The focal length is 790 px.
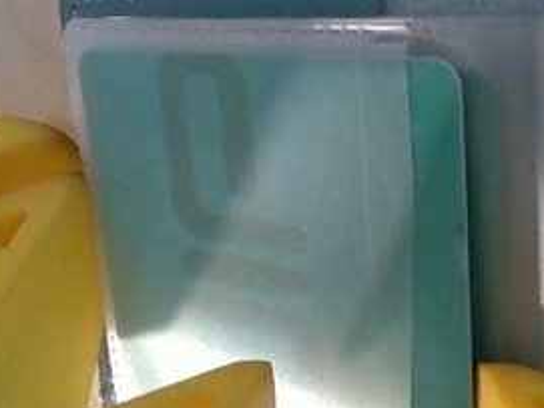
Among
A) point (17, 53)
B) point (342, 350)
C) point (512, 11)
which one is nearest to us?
point (512, 11)

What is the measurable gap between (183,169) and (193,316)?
0.022m

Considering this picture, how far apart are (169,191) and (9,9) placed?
0.051 m

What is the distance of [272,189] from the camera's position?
0.097 metres

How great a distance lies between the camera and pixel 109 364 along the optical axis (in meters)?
0.130

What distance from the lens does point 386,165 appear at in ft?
0.283

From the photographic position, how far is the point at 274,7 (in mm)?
96

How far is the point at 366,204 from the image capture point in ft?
0.293

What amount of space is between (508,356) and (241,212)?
0.036 m

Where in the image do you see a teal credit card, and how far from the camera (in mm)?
[233,195], 101 mm

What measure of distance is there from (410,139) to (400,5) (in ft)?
0.050

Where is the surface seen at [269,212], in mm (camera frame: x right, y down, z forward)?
(0, 1, 98)

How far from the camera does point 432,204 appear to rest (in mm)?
85

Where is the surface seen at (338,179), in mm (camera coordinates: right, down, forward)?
(8, -3, 90)

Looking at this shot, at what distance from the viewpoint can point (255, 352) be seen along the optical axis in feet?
0.356

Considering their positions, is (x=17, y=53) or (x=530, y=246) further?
(x=17, y=53)

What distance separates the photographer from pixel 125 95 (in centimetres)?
10.7
